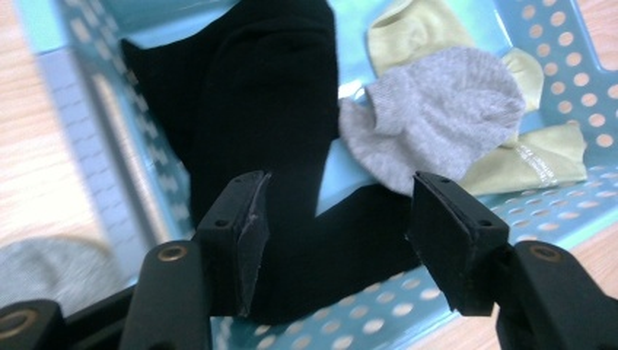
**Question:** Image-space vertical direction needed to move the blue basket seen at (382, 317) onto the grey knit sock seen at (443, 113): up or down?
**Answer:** up

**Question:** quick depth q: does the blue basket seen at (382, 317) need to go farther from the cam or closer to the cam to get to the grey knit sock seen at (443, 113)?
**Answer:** farther

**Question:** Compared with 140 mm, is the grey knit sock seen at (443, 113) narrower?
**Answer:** yes

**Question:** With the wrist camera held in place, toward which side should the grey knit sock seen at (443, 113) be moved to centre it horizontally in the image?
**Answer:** left

